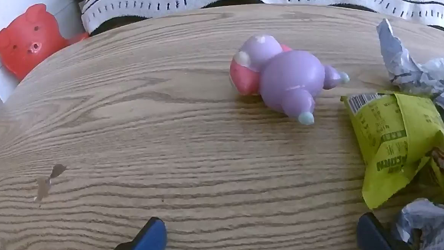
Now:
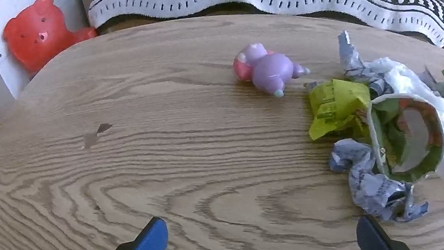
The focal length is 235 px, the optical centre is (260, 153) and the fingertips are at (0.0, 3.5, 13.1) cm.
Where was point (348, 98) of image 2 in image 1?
[425, 129]
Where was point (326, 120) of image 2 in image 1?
[391, 170]
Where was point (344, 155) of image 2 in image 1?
[412, 224]
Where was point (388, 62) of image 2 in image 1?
out of view
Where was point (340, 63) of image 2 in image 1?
[385, 64]
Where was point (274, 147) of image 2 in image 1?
[301, 216]
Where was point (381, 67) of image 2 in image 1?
[441, 72]
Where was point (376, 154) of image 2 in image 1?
out of view
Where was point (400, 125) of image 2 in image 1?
out of view
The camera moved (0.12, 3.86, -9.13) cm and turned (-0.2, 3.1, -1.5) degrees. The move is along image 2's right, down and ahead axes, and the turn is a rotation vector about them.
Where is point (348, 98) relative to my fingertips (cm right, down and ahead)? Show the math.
Match in image 1: (425, 129)
Lens distortion: too large to triangulate
Depth by eye ≈ 19.4 cm
Right of the camera ≈ 7.9 cm
Down from the camera ≈ -4.9 cm
Offset = (right, down, depth) - fingertips = (7.9, -4.9, 19.4) - (0.0, 3.5, 13.1) = (7.9, -8.4, 6.3) cm
Would closing now pinch that exact spot? no
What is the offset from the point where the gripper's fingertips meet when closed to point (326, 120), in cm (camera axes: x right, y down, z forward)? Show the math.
Match in image 1: (391, 170)
Lens distortion: significant, but it mostly cancels in the depth
With the camera's turn undone = (391, 170) rotated by (0.2, -3.1, 1.5) degrees = (374, 172)
Shift in y = 172 - 120 = 52 px
Pixels from centre = 172 - 153 = 19 px
Depth = (focal length · move down - pixels from centre · move ahead) / shift = (235 · 3.86 - 19 · (-9.13)) / 52 = (907.1 - (-173.47)) / 52 = 1080.57 / 52 = 20.8 cm
Right of the camera ≈ 6.1 cm
Down from the camera ≈ -3.0 cm
Offset = (right, down, depth) - fingertips = (6.1, -3.0, 20.8) - (0.0, 3.5, 13.1) = (6.1, -6.5, 7.7) cm
Would closing now pinch that exact spot? no
